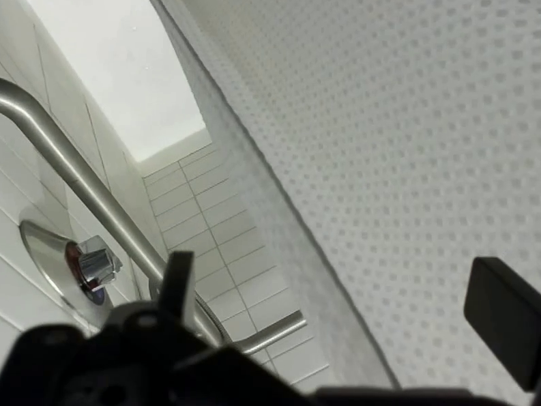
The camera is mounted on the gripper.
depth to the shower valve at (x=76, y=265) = 0.603 m
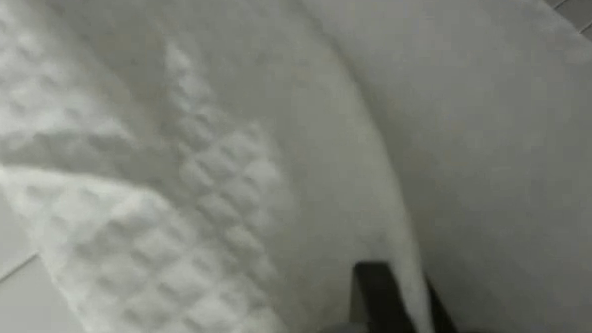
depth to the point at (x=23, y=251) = 0.429 m
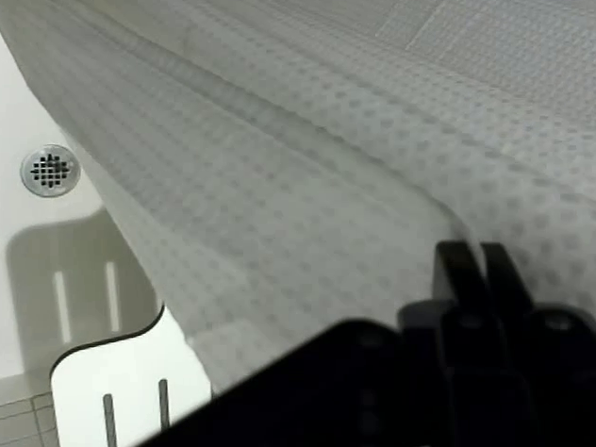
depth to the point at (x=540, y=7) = 0.556 m
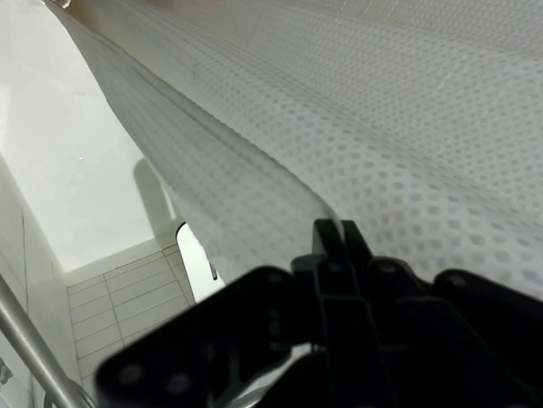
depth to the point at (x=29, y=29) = 1.190 m
